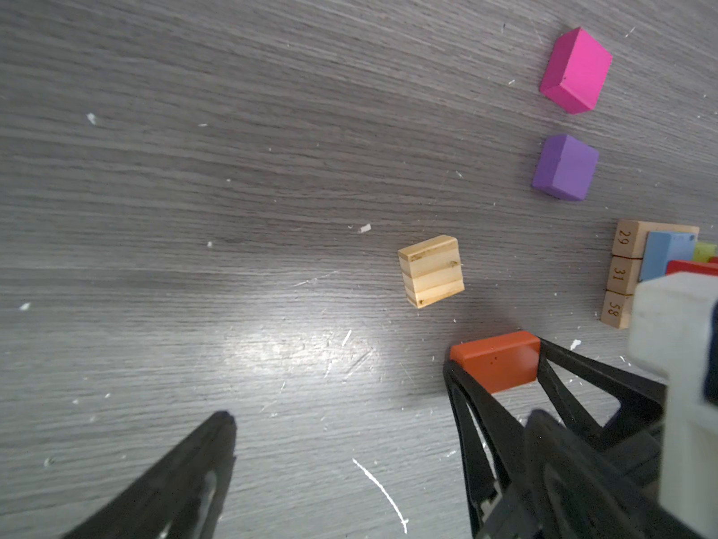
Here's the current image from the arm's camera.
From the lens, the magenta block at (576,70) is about 155 mm away.
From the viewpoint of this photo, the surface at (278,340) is 158 mm away.
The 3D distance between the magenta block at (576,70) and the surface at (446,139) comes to 81 mm.
